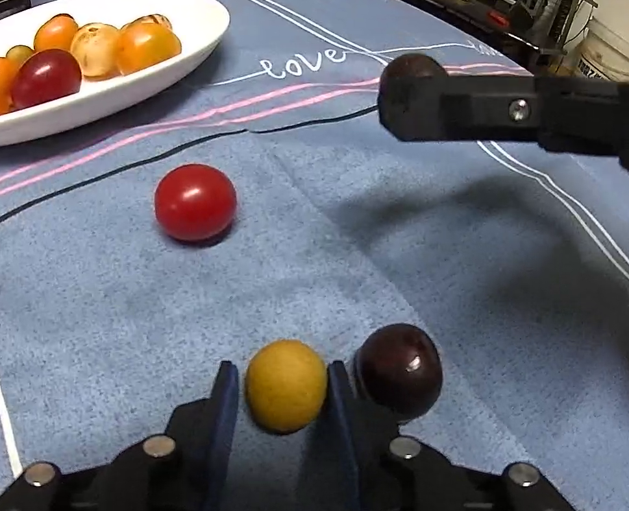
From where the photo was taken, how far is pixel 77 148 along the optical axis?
17.8 cm

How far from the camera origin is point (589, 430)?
130 millimetres

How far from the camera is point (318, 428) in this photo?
0.12 metres

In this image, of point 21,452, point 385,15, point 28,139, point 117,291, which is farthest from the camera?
point 385,15

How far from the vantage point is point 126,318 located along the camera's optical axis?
13.1cm

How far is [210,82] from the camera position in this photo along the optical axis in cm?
23.6

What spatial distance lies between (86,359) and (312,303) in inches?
3.35

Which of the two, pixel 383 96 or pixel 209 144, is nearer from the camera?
pixel 383 96

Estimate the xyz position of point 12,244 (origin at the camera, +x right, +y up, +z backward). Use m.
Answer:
(-0.131, 0.006, -0.137)

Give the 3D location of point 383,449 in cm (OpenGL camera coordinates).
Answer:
(1.6, -4.2, -7.8)

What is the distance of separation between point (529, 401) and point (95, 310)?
0.565ft

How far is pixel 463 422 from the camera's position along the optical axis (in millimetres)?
128

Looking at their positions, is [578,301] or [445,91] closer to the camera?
[445,91]

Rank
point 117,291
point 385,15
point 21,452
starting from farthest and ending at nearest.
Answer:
point 385,15
point 117,291
point 21,452

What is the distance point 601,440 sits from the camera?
0.13 meters

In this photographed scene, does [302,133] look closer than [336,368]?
No

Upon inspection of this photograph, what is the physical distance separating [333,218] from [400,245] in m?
0.03

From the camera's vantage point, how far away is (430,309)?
0.16 meters

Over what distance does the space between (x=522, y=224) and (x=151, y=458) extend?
0.692 ft

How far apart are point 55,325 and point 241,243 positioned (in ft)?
0.27

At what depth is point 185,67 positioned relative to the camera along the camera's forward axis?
201 mm

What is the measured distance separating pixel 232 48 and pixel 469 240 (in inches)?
8.75

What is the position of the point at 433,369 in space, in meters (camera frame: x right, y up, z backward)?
(0.037, -0.034, -0.115)
